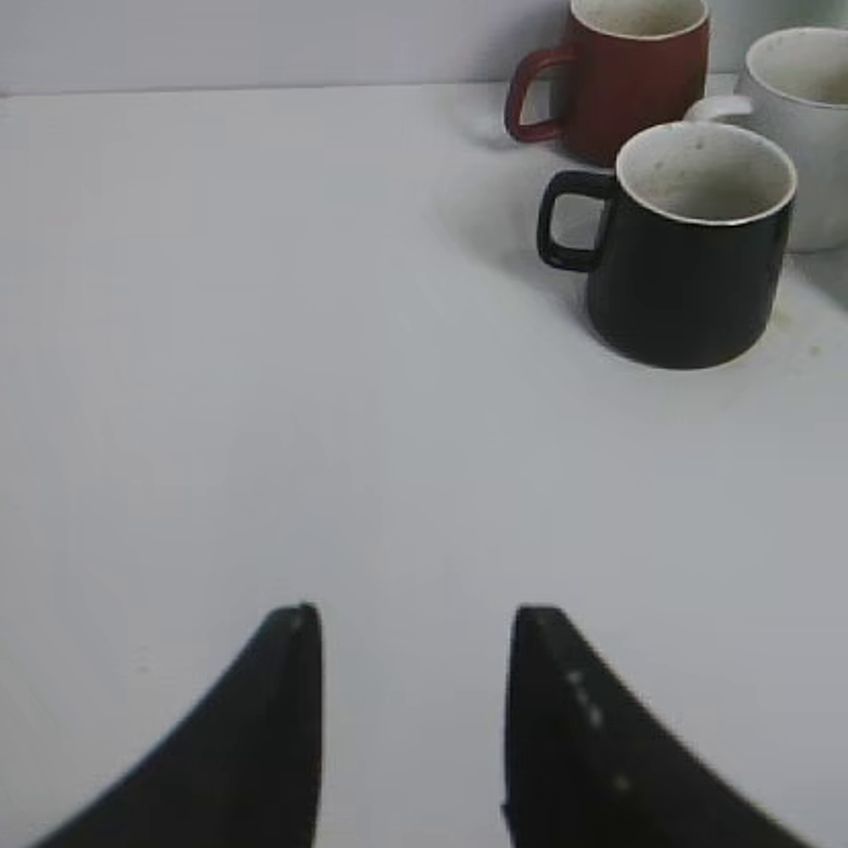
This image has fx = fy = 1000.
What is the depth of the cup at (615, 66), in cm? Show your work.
Real size: about 8.9 cm
Endpoints: (553, 48), (700, 91)
Apparent size = sqrt((700 - 553)^2 + (91 - 48)^2) = 153 px
Distance from the camera = focal length * real size / apparent size = 1000 * 8.9 / 153 = 58.2 cm
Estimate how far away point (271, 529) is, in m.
0.43
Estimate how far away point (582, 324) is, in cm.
51.3
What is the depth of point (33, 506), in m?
0.44
